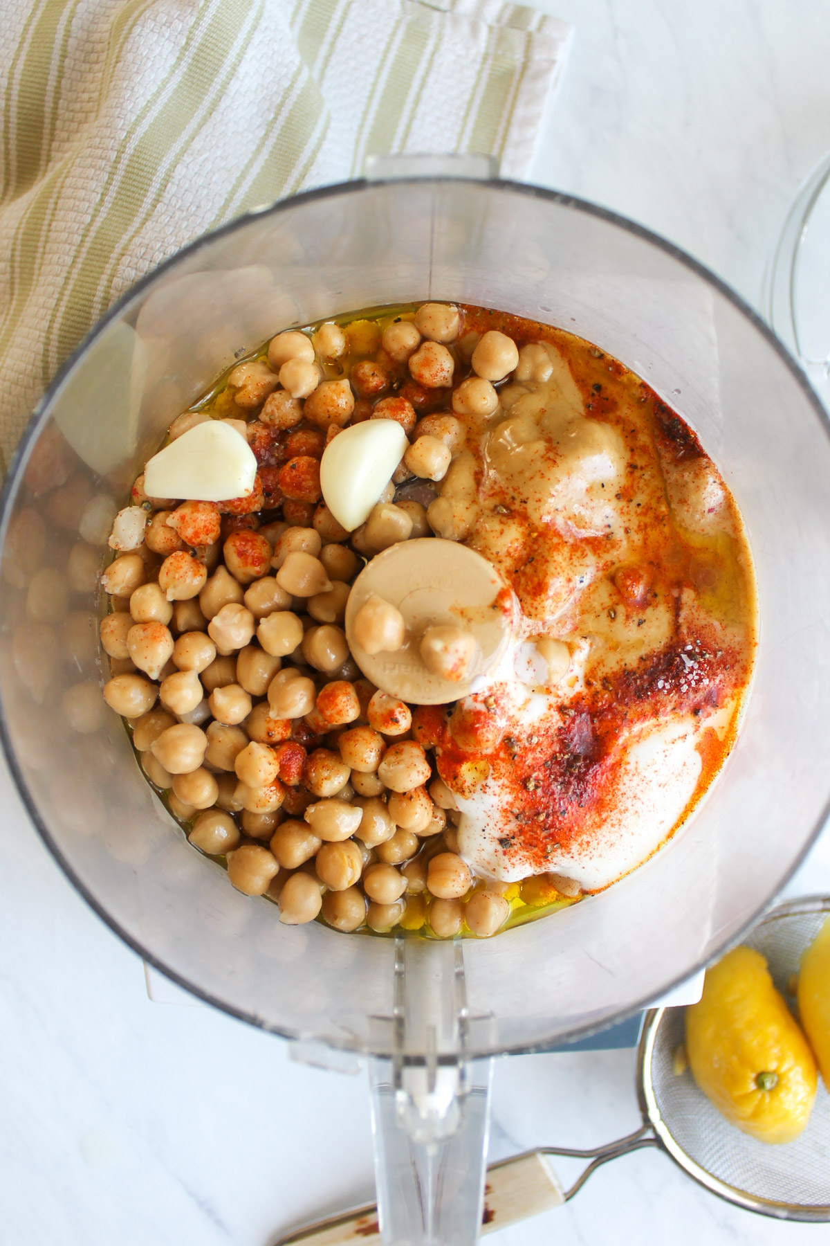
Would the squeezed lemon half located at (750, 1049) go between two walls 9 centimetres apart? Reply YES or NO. YES.
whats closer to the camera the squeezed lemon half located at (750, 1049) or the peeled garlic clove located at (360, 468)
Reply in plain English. That would be the peeled garlic clove.
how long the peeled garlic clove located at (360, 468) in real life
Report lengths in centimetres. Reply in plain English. My estimate is 2.8 centimetres.
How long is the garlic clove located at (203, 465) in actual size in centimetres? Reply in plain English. It comes to about 2.8 centimetres.
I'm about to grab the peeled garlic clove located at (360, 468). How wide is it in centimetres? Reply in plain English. It's about 1.8 centimetres across.
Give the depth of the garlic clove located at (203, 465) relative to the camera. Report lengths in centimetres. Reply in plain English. Around 33.3 centimetres.
